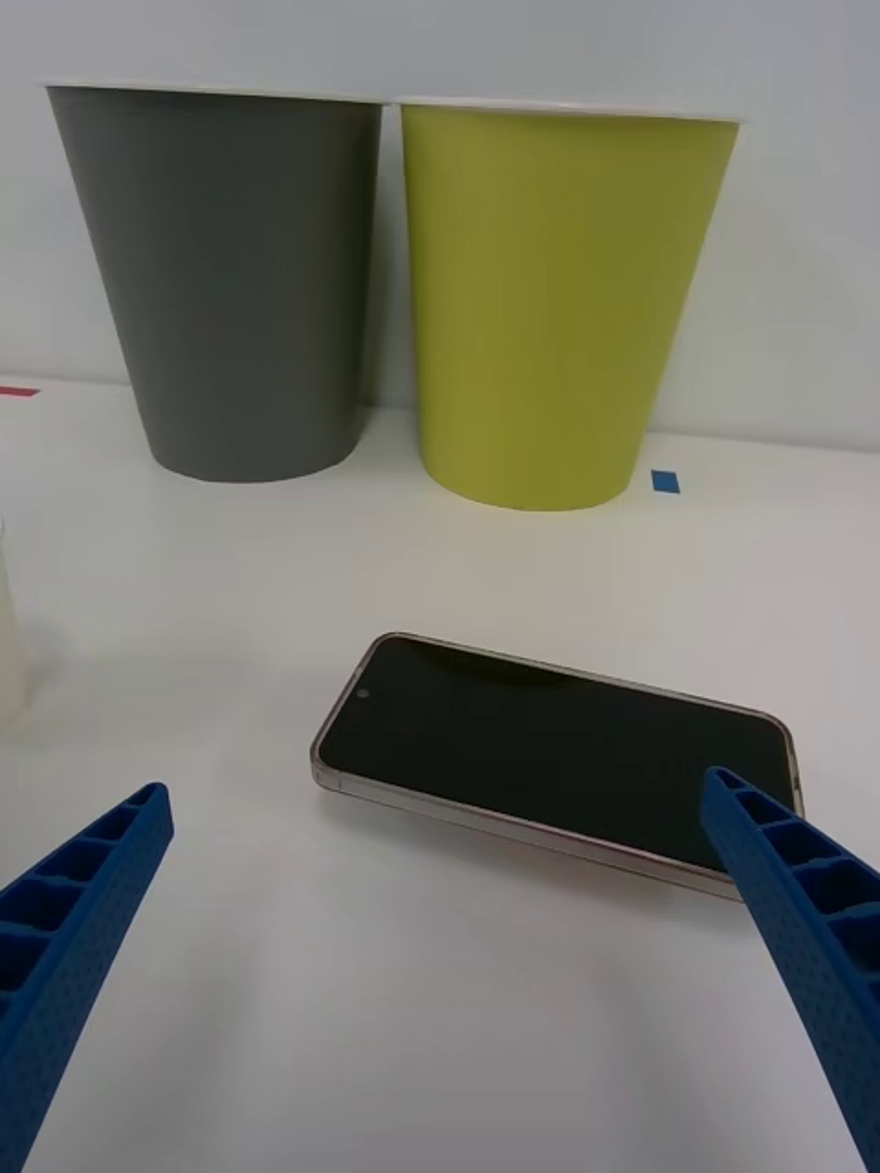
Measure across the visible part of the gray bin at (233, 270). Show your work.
True size ≈ 22.8 cm
Opposite edges: (193, 475), (214, 94)
Size in the image = √((214 - 193)² + (475 - 94)²) = 382 px
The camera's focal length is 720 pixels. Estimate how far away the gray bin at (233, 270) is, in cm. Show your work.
Depth = focal length · true size / size in the image = 720 · 22.8 / 382 = 43.0 cm
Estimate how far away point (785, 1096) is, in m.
0.197
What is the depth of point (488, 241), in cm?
39.0
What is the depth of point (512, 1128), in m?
0.188
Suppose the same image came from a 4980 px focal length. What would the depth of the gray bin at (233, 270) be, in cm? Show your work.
Depth = focal length · true size / size in the image = 4980 · 22.8 / 382 = 297.2 cm
